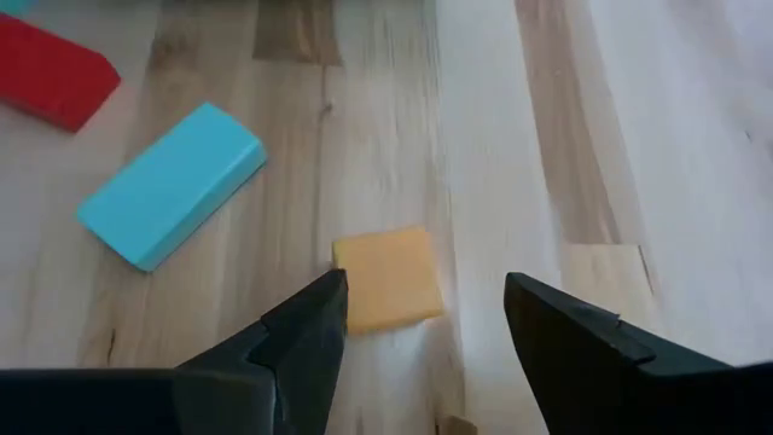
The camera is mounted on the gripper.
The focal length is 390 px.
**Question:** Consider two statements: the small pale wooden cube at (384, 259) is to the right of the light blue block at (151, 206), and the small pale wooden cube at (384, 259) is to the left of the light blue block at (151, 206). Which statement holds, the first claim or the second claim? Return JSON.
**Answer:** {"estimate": "the first claim"}

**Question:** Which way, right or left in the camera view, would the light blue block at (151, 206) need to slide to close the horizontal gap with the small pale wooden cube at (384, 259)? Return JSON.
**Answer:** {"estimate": "right"}

